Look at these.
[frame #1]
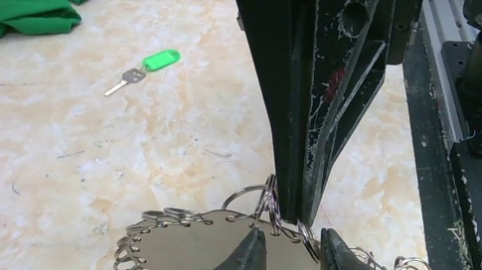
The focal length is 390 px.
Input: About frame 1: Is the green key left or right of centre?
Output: left
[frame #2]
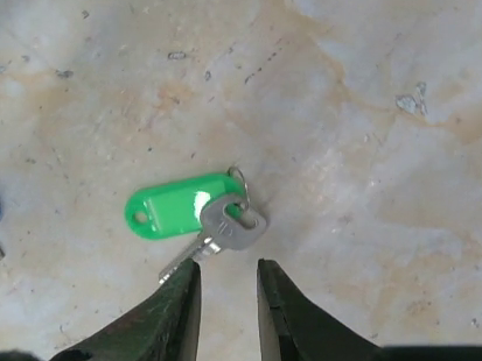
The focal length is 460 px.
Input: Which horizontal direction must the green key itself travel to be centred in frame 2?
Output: right
